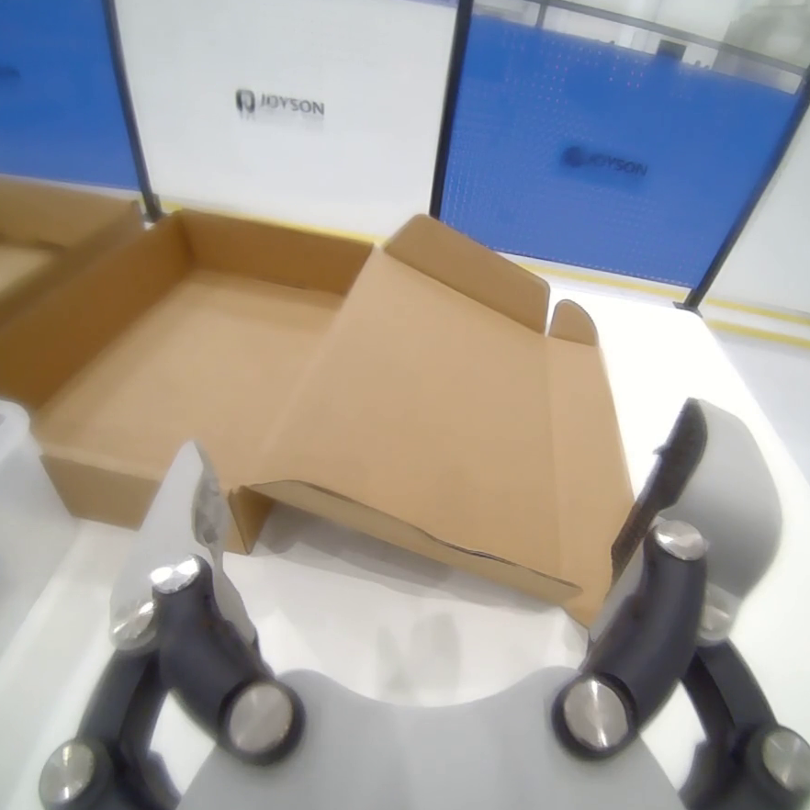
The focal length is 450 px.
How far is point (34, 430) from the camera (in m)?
0.313
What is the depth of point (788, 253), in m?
2.372
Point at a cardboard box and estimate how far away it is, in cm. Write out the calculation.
Pixel: (396, 390)
Endpoints: (17, 316), (620, 443)
Size in the image = √((620 − 17)² + (443 − 316)²) = 616 px
True size ≈ 48.7 cm
Distance = focal length × true size ÷ size in the image = 450 × 48.7 ÷ 616 = 35.6 cm
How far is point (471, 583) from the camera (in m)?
0.285
